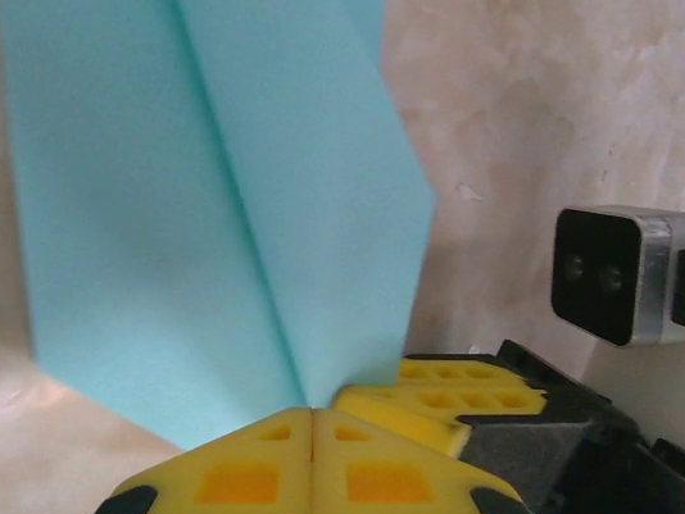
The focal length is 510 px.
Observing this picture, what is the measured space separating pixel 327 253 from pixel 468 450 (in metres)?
0.064

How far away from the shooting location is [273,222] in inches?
5.20

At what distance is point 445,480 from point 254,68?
0.311 ft

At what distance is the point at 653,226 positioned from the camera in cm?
15.2

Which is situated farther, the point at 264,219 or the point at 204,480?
the point at 264,219

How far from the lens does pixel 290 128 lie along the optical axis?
123mm

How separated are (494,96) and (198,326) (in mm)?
137

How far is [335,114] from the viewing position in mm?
124

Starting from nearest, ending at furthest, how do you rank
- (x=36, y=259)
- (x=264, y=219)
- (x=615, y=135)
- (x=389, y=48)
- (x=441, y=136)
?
(x=36, y=259) → (x=264, y=219) → (x=389, y=48) → (x=441, y=136) → (x=615, y=135)

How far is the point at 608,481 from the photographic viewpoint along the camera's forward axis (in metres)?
0.154

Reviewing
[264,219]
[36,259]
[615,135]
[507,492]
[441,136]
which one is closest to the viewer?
[507,492]

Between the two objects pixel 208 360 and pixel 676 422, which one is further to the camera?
pixel 676 422

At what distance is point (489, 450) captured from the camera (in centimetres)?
13.7

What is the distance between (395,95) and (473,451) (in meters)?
0.106

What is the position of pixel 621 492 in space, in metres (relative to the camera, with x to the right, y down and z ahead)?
(0.082, 0.069, 0.154)

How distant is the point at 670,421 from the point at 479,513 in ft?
0.427

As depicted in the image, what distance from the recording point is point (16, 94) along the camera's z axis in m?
0.093

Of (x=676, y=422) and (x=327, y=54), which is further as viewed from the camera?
(x=676, y=422)

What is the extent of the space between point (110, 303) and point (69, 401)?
0.025 m

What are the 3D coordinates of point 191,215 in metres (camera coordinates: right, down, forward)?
(-0.037, -0.010, 0.123)

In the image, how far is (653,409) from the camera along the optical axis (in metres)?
0.163

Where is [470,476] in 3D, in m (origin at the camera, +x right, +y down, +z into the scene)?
(0.017, 0.029, 0.069)

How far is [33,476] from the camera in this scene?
112 millimetres
